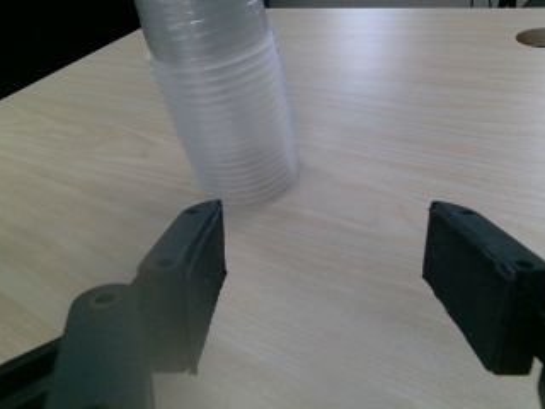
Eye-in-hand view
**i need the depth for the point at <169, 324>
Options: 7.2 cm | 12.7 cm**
7.2 cm

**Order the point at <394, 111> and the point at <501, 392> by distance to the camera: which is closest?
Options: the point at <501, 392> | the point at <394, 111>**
the point at <501, 392>

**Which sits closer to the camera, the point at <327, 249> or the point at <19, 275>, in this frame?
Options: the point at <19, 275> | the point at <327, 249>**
the point at <327, 249>

